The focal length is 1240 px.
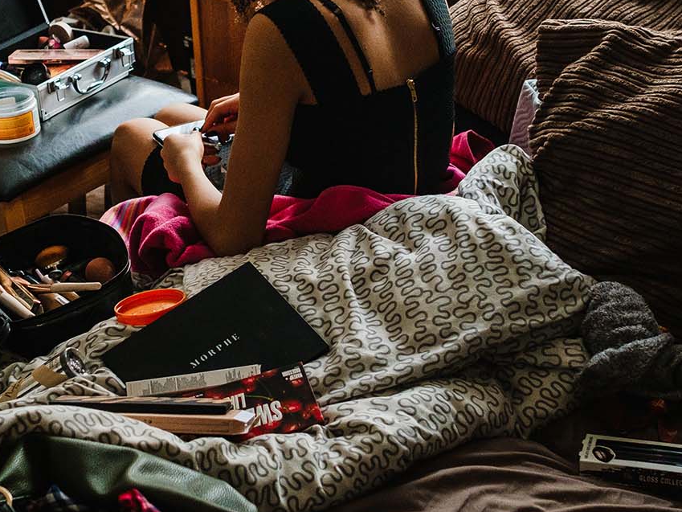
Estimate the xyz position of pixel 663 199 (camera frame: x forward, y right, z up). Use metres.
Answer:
(1.60, 0.41, 0.07)

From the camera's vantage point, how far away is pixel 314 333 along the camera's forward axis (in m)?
1.56

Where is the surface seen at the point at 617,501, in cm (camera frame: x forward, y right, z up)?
(135, 29, -26)

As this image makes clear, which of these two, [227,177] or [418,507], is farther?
[227,177]

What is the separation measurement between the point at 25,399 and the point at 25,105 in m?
0.86

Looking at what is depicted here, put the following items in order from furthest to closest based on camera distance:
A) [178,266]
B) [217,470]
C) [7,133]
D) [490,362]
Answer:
1. [7,133]
2. [178,266]
3. [490,362]
4. [217,470]

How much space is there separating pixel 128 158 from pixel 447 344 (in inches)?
35.9

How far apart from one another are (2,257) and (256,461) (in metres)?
0.74

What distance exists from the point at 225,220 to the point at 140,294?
171mm

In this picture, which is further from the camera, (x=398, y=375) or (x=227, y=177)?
(x=227, y=177)

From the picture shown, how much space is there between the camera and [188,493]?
1255 millimetres

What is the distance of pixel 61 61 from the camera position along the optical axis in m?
2.34

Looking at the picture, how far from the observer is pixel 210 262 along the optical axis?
1762mm

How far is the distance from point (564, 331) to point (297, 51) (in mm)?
532

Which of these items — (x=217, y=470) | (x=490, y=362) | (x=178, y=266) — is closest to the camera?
(x=217, y=470)

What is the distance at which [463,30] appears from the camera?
215 centimetres

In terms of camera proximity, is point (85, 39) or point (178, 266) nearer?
point (178, 266)

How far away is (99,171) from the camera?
2259mm

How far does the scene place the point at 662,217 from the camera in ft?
5.25

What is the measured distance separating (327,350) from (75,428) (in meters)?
0.36

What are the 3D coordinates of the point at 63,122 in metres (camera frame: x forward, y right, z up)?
(2.28, -0.52, 0.25)

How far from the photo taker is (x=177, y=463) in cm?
130

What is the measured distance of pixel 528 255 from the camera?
5.14ft
